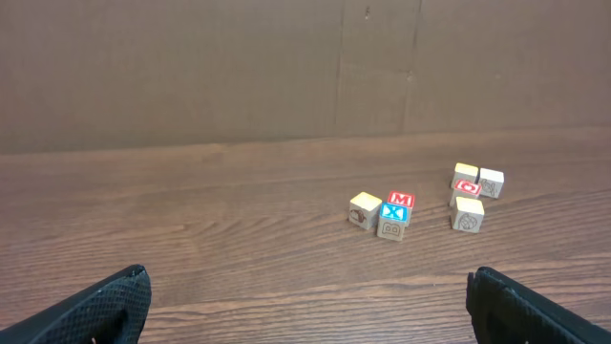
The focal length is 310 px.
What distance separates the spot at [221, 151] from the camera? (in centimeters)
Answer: 57.8 cm.
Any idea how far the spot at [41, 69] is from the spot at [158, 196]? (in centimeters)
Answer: 32.9 cm.
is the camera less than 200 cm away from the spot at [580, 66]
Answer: Yes.
